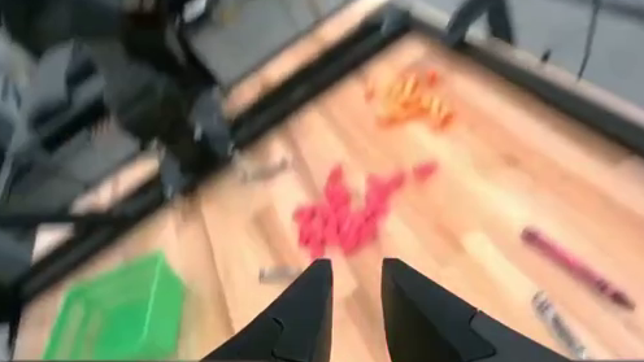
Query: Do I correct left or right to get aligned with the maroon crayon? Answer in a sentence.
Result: The side of the gripper that the maroon crayon is on is the right.
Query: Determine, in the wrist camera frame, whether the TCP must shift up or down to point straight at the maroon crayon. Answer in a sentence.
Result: In the gripper's camera frame, the direction toward the maroon crayon is down.
